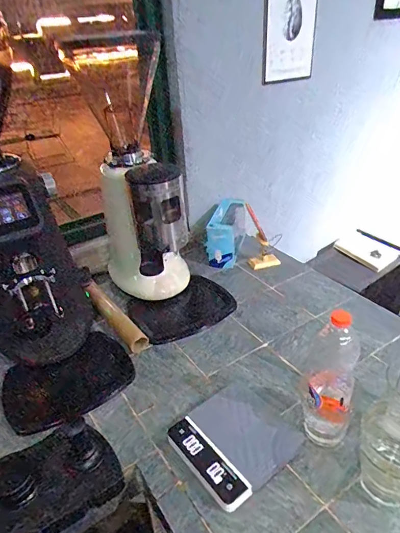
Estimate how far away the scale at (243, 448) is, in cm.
64.0
